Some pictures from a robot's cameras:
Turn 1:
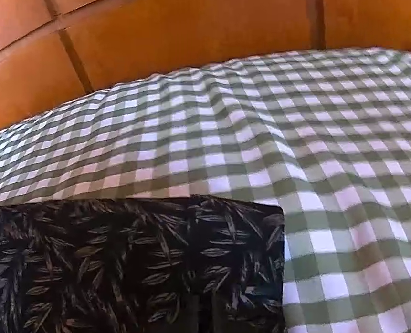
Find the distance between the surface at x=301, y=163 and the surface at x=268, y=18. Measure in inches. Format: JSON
{"estimate_in": 10.6}
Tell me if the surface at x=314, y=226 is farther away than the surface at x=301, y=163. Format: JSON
{"estimate": false}
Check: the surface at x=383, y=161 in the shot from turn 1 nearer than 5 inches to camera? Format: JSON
{"estimate": false}
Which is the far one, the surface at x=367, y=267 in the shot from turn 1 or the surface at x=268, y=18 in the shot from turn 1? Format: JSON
{"estimate": "surface at x=268, y=18 in the shot from turn 1"}
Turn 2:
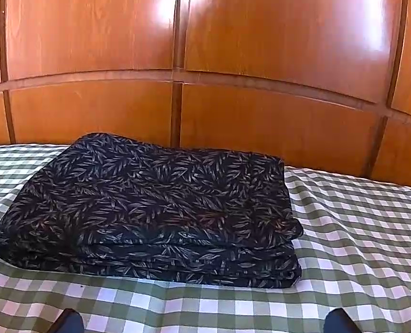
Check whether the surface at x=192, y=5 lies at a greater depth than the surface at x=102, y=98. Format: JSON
{"estimate": false}
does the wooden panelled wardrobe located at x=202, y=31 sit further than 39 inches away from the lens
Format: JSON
{"estimate": false}
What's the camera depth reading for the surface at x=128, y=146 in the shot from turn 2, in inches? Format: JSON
{"estimate_in": 15.0}
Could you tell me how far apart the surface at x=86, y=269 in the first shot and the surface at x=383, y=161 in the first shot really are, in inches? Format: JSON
{"estimate_in": 8.2}
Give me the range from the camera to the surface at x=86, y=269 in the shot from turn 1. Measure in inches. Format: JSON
{"estimate_in": 5.5}
